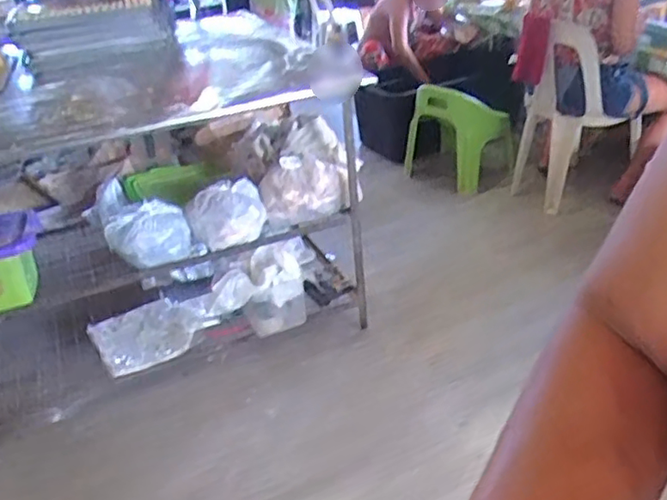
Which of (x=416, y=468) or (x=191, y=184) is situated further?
(x=191, y=184)

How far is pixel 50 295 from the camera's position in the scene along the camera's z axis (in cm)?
171.7

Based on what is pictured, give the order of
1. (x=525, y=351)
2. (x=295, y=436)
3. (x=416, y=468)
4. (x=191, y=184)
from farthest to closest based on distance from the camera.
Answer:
1. (x=191, y=184)
2. (x=525, y=351)
3. (x=295, y=436)
4. (x=416, y=468)

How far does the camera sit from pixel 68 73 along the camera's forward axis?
6.644 feet

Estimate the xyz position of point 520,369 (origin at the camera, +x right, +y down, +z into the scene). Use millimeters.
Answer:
(594, 381, 1934)

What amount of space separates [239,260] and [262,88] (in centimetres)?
51.9

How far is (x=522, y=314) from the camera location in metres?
2.248

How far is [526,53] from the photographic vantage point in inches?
104.98

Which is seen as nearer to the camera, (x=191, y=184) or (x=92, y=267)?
(x=92, y=267)

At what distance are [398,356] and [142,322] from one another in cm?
88.6

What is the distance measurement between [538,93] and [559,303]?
1010mm

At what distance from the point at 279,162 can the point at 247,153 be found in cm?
26.8

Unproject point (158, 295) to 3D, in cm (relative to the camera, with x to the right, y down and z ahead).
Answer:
(-63.6, 16.7, 221.3)

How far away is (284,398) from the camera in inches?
73.57

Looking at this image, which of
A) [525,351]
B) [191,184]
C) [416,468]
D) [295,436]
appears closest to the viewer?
[416,468]

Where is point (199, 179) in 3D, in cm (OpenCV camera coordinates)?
(-53.5, -28.0, 243.5)

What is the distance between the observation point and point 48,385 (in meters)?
1.923

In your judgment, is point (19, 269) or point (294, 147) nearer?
point (19, 269)

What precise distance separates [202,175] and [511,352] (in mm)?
1348

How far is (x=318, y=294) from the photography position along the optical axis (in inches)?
79.83

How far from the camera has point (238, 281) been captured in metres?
1.774

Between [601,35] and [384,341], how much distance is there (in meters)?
1.556

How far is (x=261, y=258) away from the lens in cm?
185.9
